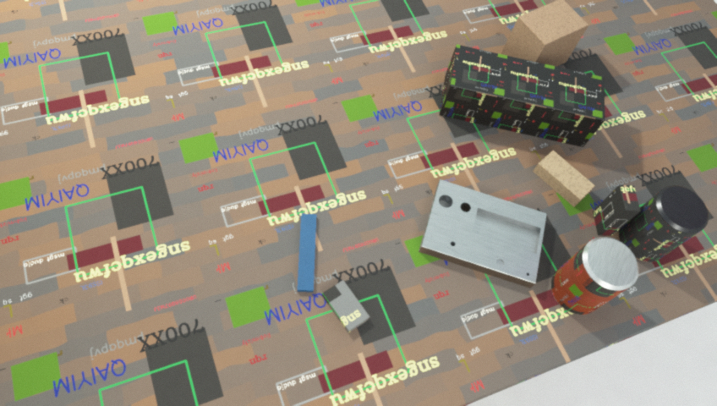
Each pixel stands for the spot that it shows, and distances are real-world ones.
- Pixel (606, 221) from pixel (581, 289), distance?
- Approximately 6.0 in
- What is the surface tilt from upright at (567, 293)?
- Approximately 0°
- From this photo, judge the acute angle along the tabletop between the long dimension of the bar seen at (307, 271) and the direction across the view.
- Approximately 90°
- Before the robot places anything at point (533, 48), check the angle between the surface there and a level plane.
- Approximately 90°
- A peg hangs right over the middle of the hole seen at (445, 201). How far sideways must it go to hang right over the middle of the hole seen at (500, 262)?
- Approximately 4.7 in
